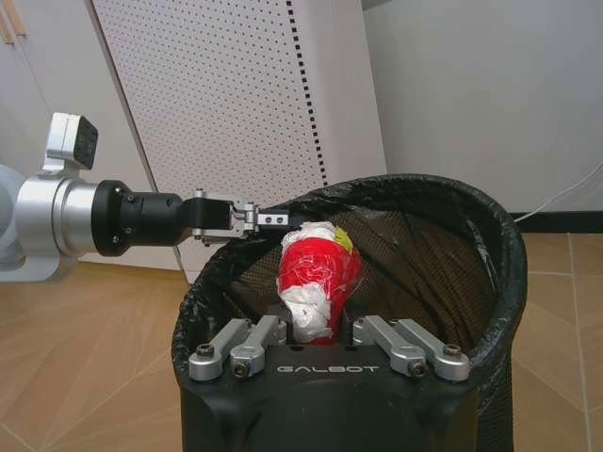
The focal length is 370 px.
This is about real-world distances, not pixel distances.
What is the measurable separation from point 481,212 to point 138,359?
2.797ft

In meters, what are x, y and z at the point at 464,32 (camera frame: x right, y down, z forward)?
(0.417, -0.493, 0.915)

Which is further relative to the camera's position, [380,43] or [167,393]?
[380,43]

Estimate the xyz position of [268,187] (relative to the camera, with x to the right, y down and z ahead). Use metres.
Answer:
(-0.063, -0.087, 0.788)

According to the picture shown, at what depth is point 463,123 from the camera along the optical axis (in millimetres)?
1001

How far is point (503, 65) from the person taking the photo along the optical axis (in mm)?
901

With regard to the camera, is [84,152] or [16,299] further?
[16,299]

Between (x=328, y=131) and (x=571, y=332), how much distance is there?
56.5cm

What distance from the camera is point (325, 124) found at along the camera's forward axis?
67.7cm

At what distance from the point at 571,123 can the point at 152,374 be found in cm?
113.2

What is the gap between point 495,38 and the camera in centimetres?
88.8

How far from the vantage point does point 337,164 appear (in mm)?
706

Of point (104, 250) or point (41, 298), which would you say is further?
point (41, 298)

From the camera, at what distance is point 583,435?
48.4 centimetres

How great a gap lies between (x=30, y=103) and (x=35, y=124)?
0.07 m

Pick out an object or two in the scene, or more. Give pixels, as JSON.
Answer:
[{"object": "crumpled red-and-white wrapper", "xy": [316, 277]}]

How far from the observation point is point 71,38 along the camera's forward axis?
966mm

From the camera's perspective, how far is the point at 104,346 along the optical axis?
3.132 feet
